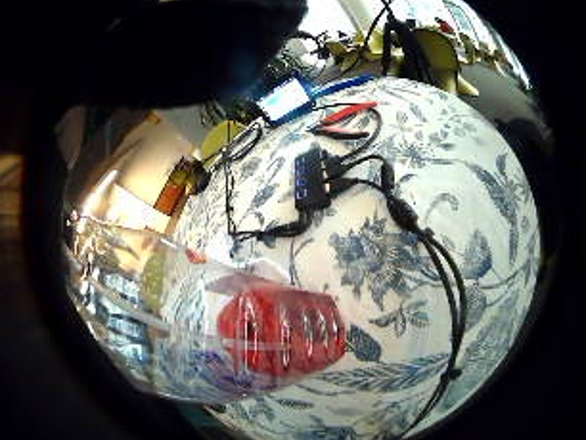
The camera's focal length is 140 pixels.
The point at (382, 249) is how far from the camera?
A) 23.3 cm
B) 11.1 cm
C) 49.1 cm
B) 11.1 cm
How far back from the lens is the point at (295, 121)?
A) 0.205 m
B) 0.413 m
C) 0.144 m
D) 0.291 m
D) 0.291 m
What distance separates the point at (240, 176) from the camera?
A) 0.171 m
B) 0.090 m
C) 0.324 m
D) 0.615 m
C) 0.324 m
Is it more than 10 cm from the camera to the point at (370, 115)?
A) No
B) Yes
B) Yes
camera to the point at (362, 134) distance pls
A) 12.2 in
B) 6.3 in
B) 6.3 in
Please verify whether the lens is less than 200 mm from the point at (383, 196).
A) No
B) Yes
B) Yes
